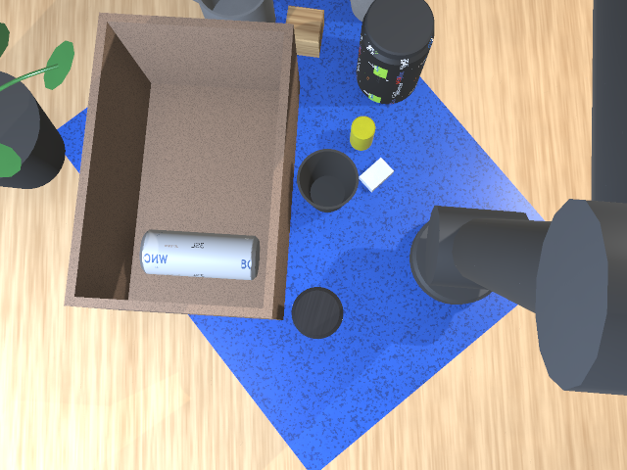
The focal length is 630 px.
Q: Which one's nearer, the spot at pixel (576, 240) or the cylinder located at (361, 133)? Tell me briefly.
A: The closer one is the spot at pixel (576, 240).
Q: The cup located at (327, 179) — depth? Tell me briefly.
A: The depth is 0.796 m.
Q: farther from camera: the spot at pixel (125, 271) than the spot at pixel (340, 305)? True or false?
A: True.
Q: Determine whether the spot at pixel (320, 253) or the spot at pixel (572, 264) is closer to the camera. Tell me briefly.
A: The spot at pixel (572, 264) is nearer the lens.
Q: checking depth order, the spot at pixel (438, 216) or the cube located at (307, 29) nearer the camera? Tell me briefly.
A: the spot at pixel (438, 216)
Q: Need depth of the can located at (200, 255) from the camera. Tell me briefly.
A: 0.733 m from the camera.
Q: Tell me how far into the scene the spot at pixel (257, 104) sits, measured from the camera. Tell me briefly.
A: Estimated at 0.813 m.
